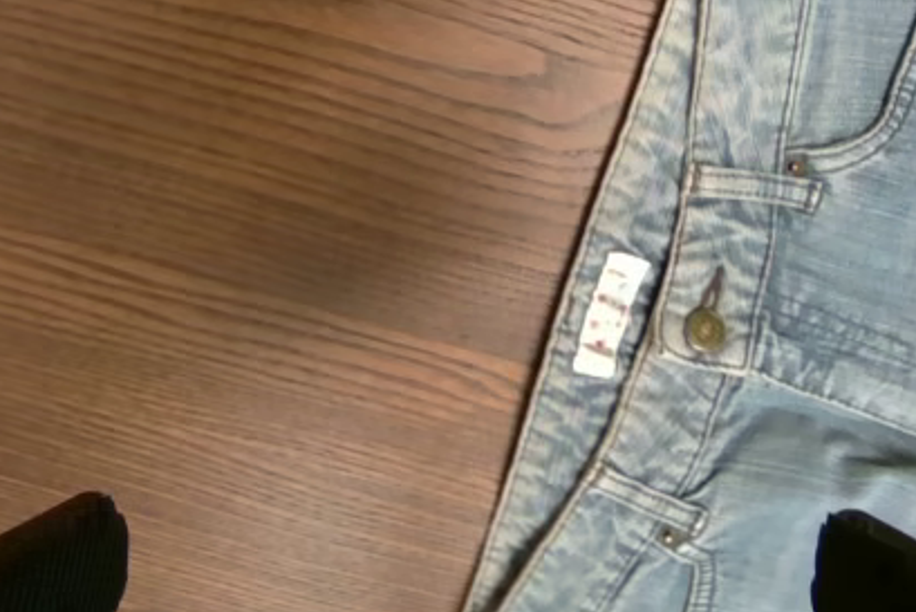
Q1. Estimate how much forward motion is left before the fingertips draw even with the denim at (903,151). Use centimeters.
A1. Still 21.3 cm.

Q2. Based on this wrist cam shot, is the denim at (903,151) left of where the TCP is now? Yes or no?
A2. no

